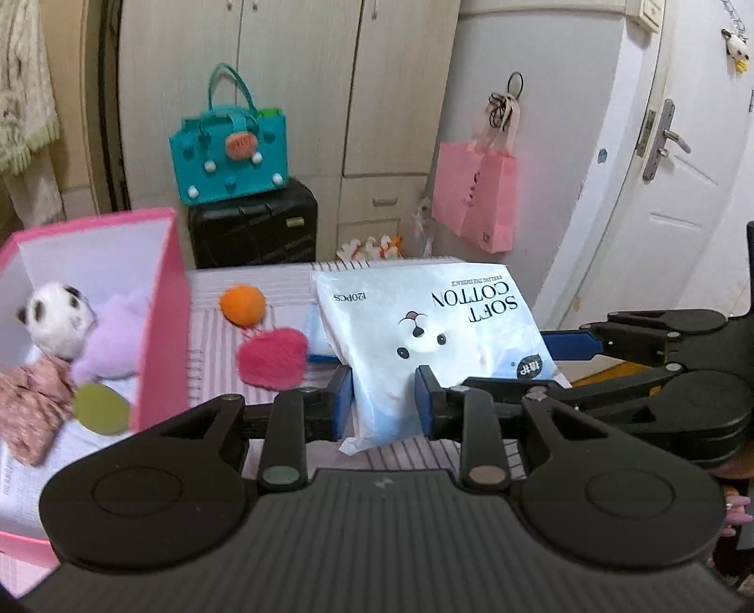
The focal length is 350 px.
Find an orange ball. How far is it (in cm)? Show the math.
Location: (241, 305)
Edges: (242, 285), (242, 327)
Size in pixels = 327 - 285 = 42 px
Real size ≈ 4.1 cm
Distance from the camera = focal length × real size / size in pixels = 350 × 4.1 / 42 = 34.2 cm
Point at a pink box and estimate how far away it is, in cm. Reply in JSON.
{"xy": [106, 256], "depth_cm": 27.9}
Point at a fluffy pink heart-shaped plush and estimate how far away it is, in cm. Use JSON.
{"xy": [271, 360], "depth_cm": 27.9}
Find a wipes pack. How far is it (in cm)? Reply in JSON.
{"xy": [462, 320], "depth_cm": 18.8}
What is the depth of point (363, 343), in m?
0.17
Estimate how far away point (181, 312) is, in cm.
28.5
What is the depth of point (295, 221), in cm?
93.5
